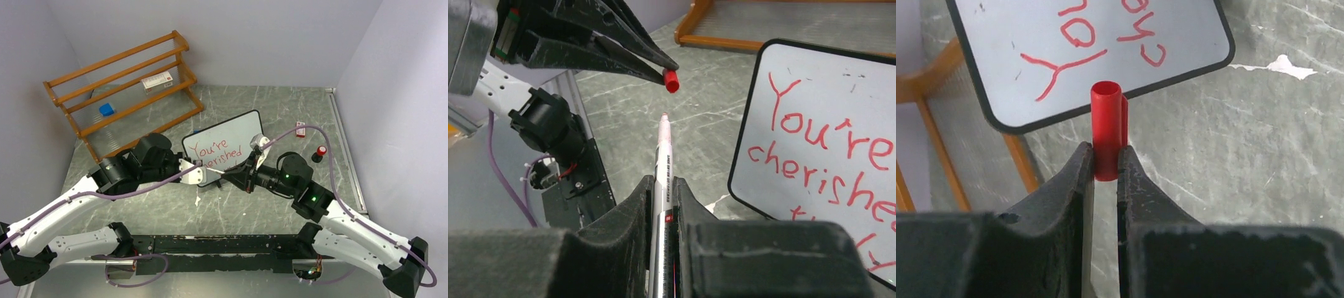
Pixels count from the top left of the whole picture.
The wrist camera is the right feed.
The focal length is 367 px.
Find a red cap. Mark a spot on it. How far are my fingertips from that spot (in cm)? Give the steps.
Where the fingertips would meet: at (1110, 149), depth ~ 14.9 cm
Red cap: at (1107, 125), depth ~ 13.1 cm
Forward = object depth - fingertip depth = 13.1 - 14.9 = -1.8 cm
Right of the fingertips ~ 0.0 cm
Down from the fingertips ~ -1.1 cm
Straight-line distance = sqrt(forward**2 + right**2 + down**2) = sqrt((-1.8)**2 + 0.0**2 + (-1.1)**2) = 2.1 cm
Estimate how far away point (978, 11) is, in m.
0.25
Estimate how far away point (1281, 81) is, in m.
0.32
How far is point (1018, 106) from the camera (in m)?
0.25
